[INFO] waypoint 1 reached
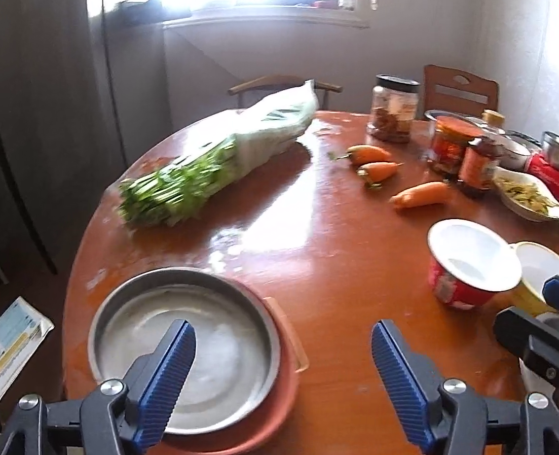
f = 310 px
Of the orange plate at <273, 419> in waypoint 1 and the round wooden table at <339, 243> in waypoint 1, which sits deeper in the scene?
the round wooden table
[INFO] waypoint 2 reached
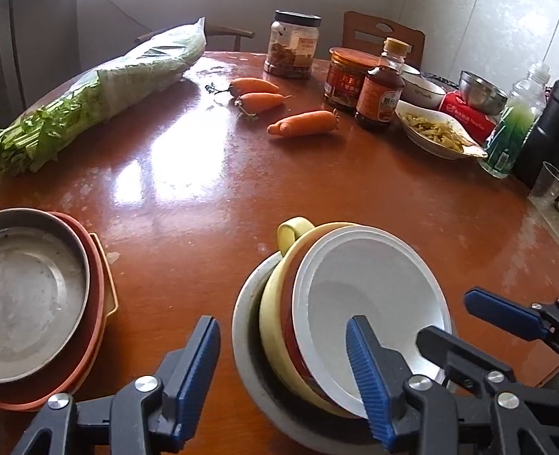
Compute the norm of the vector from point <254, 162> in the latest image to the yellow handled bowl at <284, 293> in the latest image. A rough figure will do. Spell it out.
twenty-three centimetres
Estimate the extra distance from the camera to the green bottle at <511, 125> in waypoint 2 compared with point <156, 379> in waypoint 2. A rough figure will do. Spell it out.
thirty-two centimetres
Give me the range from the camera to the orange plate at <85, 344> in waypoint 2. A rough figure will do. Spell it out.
fourteen centimetres
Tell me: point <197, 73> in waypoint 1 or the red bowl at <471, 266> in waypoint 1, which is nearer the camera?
the red bowl at <471, 266> in waypoint 1
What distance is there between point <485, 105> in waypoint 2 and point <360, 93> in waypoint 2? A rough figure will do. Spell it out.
twenty-seven centimetres
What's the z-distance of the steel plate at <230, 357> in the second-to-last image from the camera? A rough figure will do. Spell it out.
twenty-two centimetres
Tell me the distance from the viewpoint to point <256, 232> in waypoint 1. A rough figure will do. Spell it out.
thirty-seven centimetres
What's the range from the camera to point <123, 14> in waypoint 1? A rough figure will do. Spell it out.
seventy-one centimetres
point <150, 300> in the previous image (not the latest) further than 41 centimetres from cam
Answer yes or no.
no
